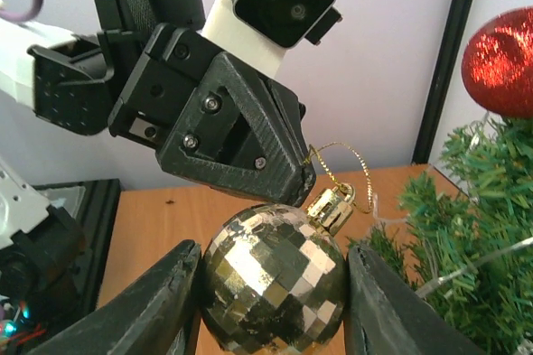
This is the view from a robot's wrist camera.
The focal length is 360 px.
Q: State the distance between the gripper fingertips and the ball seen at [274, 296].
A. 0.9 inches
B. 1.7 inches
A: A.
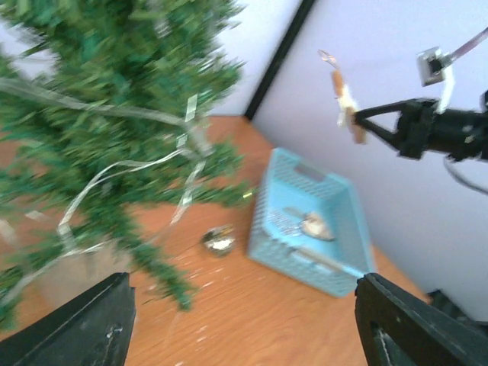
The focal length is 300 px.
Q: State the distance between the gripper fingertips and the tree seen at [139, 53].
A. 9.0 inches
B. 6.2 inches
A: B.
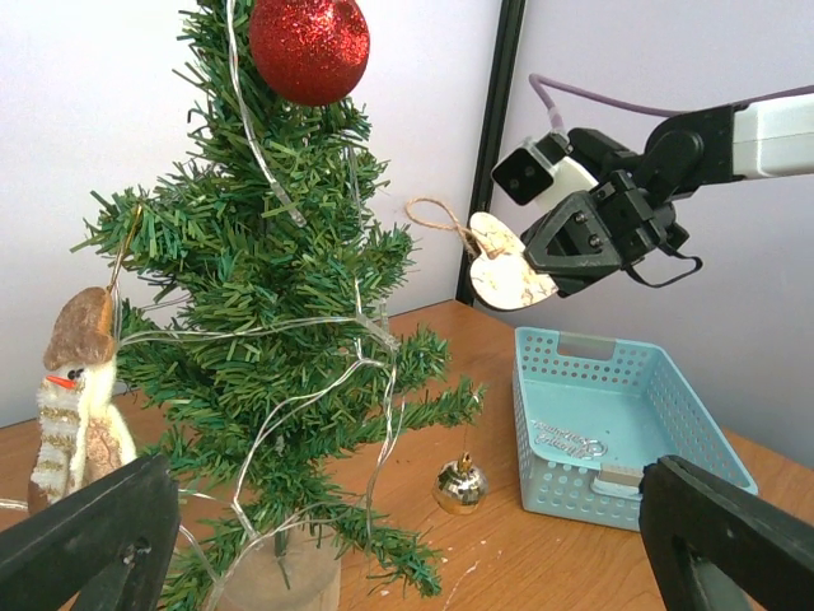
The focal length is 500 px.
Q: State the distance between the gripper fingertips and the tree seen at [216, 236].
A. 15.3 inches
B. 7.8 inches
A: B.
